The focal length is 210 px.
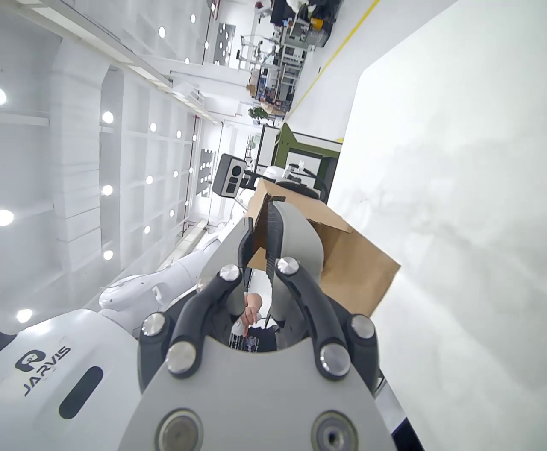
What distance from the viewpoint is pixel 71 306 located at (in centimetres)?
353.9

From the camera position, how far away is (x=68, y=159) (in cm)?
328.1

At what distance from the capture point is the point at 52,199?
326.9 cm

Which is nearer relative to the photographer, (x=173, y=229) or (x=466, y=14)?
(x=466, y=14)

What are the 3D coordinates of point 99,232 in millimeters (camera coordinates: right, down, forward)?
(-3436, 349, 4022)

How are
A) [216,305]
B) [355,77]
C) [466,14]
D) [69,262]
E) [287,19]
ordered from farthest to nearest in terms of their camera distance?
[69,262] → [287,19] → [355,77] → [466,14] → [216,305]

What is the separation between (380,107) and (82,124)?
4850mm

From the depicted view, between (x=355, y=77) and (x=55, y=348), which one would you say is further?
(x=355, y=77)

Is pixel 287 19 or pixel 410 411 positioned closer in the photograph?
pixel 410 411

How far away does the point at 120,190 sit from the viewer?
13.936 feet

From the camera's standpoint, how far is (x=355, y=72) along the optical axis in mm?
1837

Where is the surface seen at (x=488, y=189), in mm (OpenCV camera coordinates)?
(247, -30, 208)

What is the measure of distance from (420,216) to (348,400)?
0.34m

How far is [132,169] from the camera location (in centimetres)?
452.6

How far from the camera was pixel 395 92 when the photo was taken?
40.1cm

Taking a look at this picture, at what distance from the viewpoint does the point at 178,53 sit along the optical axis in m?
4.80

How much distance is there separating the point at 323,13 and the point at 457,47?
3385 mm

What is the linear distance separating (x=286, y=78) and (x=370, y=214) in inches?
192.07

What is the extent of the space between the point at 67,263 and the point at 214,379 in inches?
195.72

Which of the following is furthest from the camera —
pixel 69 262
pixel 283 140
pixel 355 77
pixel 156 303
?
pixel 69 262

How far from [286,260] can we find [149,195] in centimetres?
607.4

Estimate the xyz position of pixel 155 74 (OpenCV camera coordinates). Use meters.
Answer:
(-2.333, -2.929, 4.043)

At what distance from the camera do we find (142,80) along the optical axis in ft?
13.94
